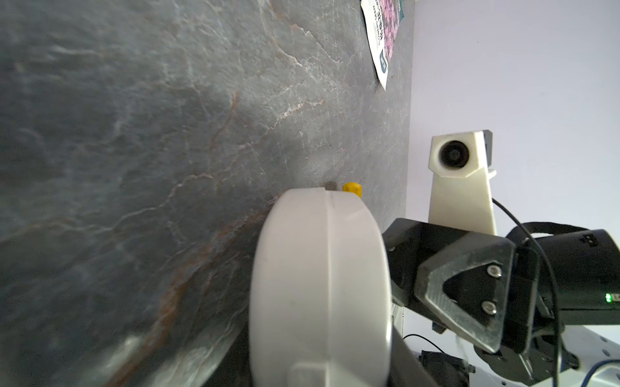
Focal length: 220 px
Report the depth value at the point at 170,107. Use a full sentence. The estimated depth of the point at 170,107 from the camera is 0.08 metres.
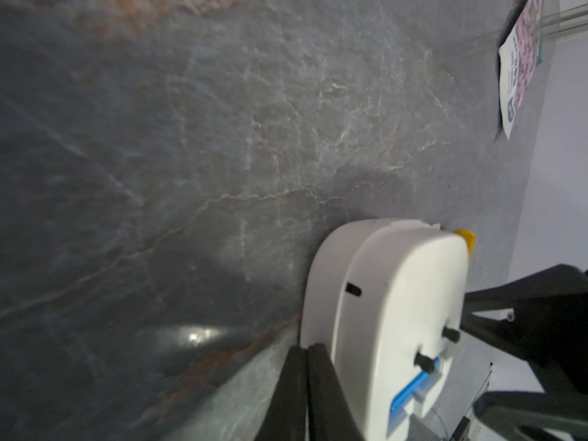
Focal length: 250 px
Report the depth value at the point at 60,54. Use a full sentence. The estimated depth of the point at 60,54 from the camera is 0.05 metres.
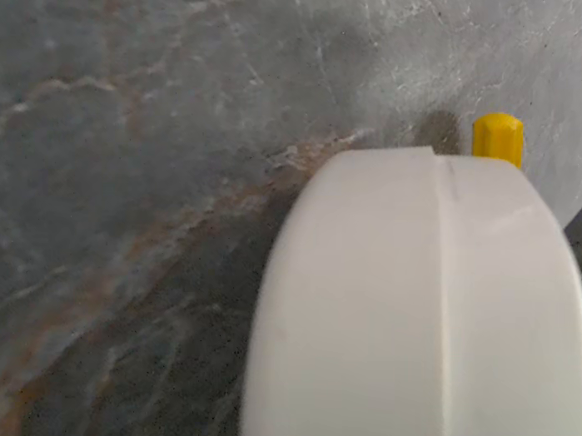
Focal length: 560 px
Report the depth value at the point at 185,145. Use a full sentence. The estimated depth of the point at 185,145 from the camera is 0.11 metres.
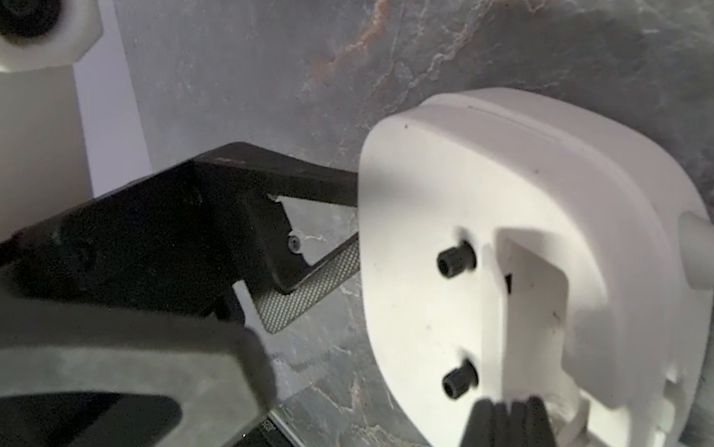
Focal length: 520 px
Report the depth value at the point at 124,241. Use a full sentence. The estimated depth of the point at 124,241 from the camera is 0.16 metres.
